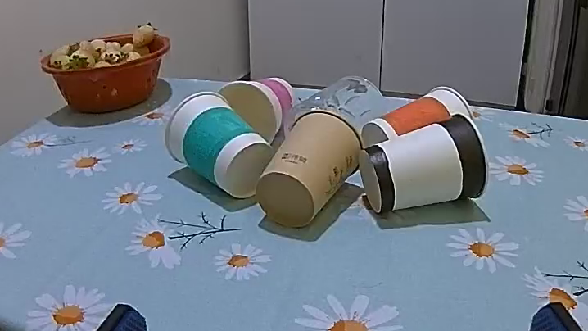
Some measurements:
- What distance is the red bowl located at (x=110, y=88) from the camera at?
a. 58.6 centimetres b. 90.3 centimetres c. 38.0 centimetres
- a. 58.6 centimetres
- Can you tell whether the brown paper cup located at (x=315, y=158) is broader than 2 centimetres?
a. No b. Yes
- b. Yes
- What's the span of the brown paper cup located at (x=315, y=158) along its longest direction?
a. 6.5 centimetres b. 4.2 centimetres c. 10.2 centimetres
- c. 10.2 centimetres
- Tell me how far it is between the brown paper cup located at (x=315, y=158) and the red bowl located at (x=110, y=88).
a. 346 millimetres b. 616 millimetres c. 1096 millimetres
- a. 346 millimetres
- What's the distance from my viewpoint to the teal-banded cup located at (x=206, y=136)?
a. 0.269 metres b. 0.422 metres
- b. 0.422 metres
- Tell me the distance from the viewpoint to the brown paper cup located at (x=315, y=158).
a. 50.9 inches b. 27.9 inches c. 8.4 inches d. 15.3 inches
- d. 15.3 inches
